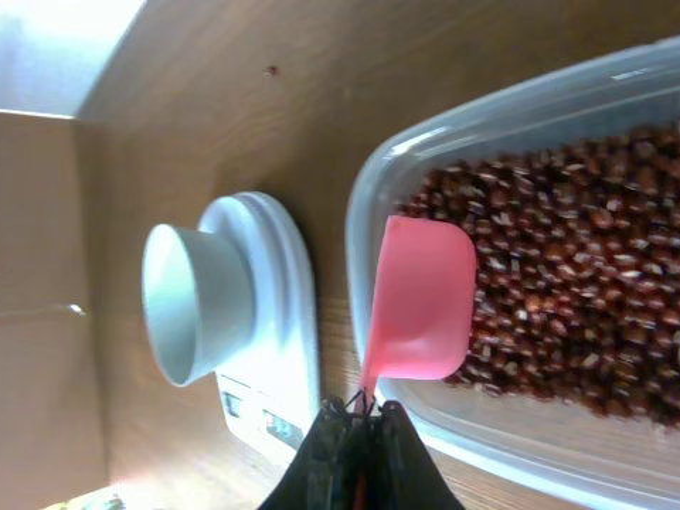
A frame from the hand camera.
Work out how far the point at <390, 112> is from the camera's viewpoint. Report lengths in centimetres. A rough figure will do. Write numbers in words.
twenty-seven centimetres
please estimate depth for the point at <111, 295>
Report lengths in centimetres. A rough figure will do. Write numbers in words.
eighty-eight centimetres
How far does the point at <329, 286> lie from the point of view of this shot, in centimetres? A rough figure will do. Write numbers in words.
thirty-three centimetres
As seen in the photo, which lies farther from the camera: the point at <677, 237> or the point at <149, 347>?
the point at <149, 347>
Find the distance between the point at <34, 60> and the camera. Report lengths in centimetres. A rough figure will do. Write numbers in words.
seventy-seven centimetres
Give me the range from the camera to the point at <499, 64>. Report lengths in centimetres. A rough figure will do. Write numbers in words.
twenty-one centimetres
